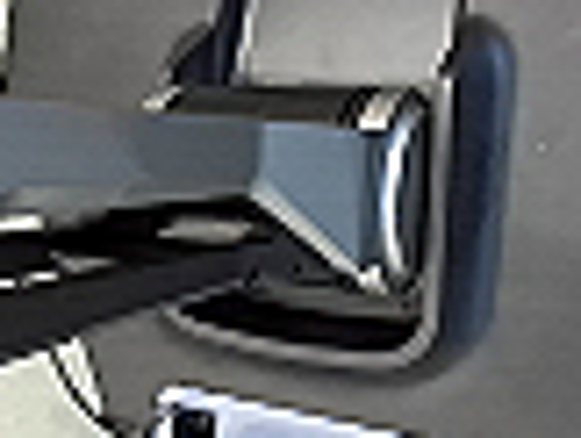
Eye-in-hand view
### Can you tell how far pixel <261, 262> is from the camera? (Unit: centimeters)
30.3 cm

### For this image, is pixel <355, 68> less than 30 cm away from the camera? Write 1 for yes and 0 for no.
0

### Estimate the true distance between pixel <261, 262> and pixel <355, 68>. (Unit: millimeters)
224 mm

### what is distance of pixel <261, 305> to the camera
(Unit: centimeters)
49.3 cm

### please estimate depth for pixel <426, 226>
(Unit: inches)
14.5 in

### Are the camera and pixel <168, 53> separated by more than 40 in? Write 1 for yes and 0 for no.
0

